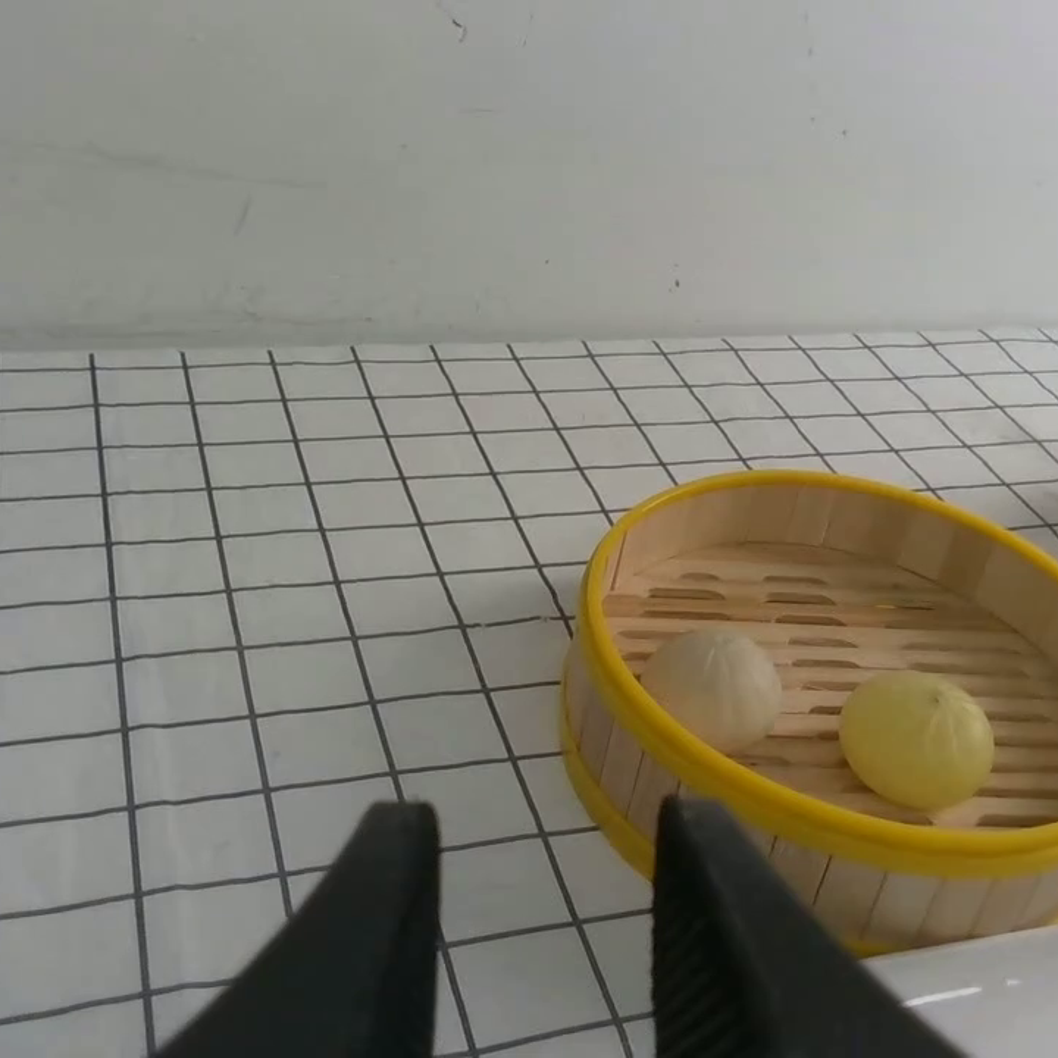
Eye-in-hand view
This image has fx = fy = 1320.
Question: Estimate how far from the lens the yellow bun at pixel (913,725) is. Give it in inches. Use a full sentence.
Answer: From the viewpoint of this photo, the yellow bun at pixel (913,725) is 19 inches away.

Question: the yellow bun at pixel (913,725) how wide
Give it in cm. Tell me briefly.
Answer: The yellow bun at pixel (913,725) measures 5 centimetres across.

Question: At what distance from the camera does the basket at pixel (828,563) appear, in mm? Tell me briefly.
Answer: The depth of the basket at pixel (828,563) is 598 millimetres.

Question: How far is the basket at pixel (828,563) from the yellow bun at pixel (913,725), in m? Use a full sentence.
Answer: The vector from the basket at pixel (828,563) to the yellow bun at pixel (913,725) has a length of 0.14 metres.

